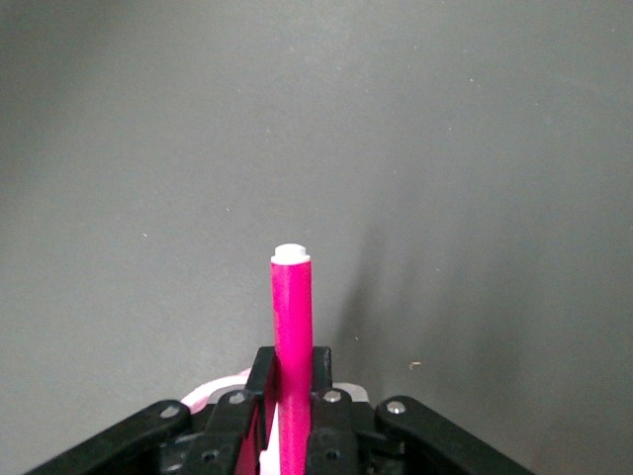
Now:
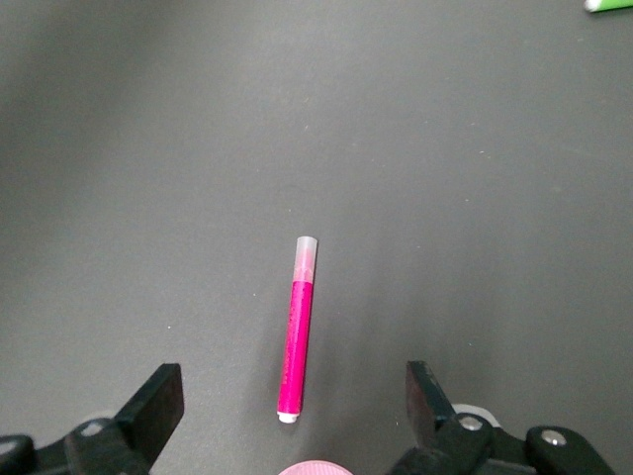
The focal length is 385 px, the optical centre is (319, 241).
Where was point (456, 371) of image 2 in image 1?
[423, 292]
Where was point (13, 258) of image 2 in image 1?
[7, 166]
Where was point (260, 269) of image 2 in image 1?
[238, 186]
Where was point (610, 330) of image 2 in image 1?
[586, 262]
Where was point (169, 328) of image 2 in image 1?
[148, 236]
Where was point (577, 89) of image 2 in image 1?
[584, 16]
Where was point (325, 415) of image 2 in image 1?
hidden
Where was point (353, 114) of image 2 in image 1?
[342, 38]
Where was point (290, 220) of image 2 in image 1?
[270, 140]
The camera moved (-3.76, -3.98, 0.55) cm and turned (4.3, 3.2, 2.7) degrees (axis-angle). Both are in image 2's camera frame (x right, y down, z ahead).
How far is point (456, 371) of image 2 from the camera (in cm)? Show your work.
In image 1: (423, 292)
Lens distortion: small
Corrected for the turn = (423, 292) rotated by (-4.3, -3.2, -2.7) degrees = (404, 316)
Parallax in y = 316 - 371 = -55 px
Pixels from centre = 316 - 241 = 75 px
Depth = (focal length × move down - pixels from centre × move ahead) / parallax = (385 × (-3.98) - 75 × 0.55) / (-55) = (-1532.3 - 41.25) / (-55) = -1573.55 / (-55) = 28.6 cm
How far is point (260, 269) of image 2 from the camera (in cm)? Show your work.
In image 1: (238, 186)
Lens distortion: small
Corrected for the turn = (238, 186) rotated by (-4.3, -3.2, -2.7) degrees = (214, 219)
Parallax in y = 219 - 269 = -50 px
Pixels from centre = 219 - 241 = -22 px
Depth = (focal length × move down - pixels from centre × move ahead) / parallax = (385 × (-3.98) - (-22) × 0.55) / (-50) = (-1532.3 - (-12.1)) / (-50) = -1520.2 / (-50) = 30.4 cm
